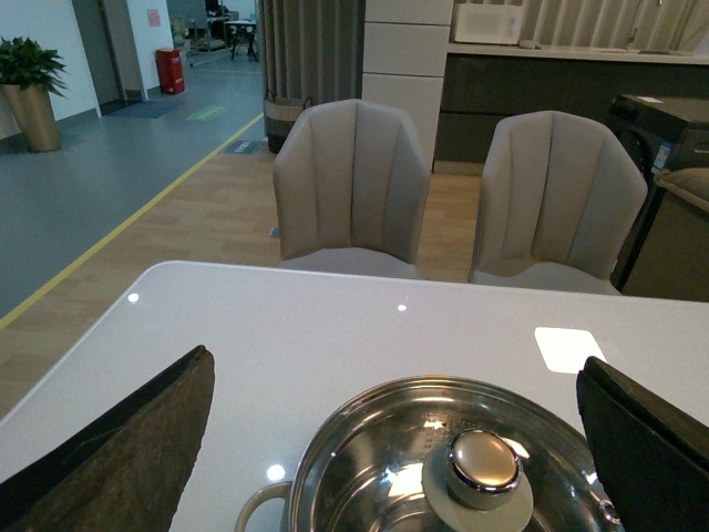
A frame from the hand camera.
- I want the depth gap: how far behind the pot at <332, 427> is the spot at pixel <407, 151>, in cm? Number only.
= 91.9
- Need depth of the spot at pixel <320, 243> from the camera. Measure in cm. Number only.
= 150.5
- Nearer to camera: the spot at pixel <353, 416>, or the spot at pixel <687, 384>?
= spot at pixel <353, 416>
- How far does the pot at <332, 427> sit from the spot at pixel <320, 243>, in cm? Number only.
= 118.1
- How far do you reckon the spot at pixel <353, 416> is from the spot at pixel <434, 378>, in cm? Number only.
= 8.0
- What distance is the spot at pixel <181, 484> from the camera at, in cm? Number only.
= 8.6
- Looking at this photo, what's the depth of the spot at pixel <581, 237>, in cm? Number only.
= 134.7
